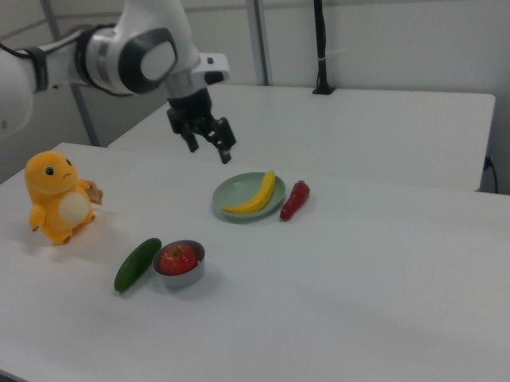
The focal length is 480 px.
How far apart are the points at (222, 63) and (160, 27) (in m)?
0.14
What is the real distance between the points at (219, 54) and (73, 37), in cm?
24.5
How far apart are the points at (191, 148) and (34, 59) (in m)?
0.37
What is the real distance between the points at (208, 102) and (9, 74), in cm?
38.4
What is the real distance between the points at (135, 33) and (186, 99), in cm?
16.5
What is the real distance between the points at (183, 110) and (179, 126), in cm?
12.5
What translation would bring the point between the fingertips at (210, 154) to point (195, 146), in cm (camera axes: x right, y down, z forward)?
-3.3, -2.0, 2.0
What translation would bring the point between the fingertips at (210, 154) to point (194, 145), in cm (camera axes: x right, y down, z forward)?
-3.6, -2.1, 1.5
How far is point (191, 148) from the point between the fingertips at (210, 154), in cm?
4.5
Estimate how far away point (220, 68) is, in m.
0.83
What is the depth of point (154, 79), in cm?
73.9
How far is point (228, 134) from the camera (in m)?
0.90
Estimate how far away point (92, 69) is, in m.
0.74
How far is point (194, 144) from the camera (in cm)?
100.1
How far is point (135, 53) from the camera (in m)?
0.70
